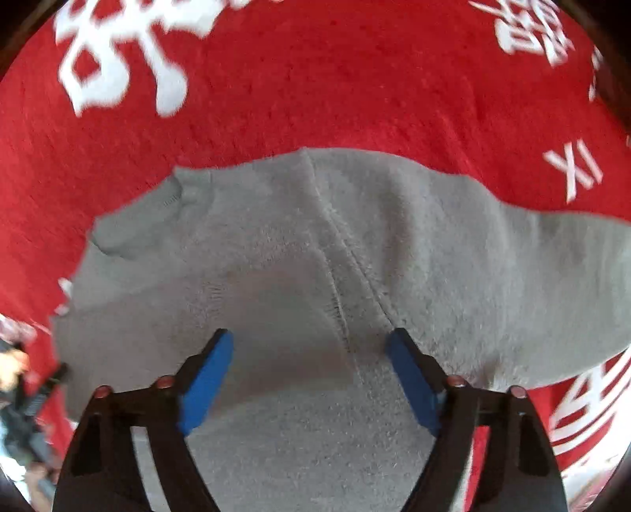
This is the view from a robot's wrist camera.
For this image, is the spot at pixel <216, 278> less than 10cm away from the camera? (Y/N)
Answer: N
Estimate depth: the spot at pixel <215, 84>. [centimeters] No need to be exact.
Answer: 11cm or so.
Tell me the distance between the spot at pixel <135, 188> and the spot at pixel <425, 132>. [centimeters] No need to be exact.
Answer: ~24cm
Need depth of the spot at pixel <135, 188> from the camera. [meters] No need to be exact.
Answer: About 0.15m.
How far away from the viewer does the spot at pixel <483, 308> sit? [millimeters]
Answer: Its depth is about 105mm.
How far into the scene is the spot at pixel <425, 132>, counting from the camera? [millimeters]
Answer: The spot at pixel <425, 132> sits about 150mm away.
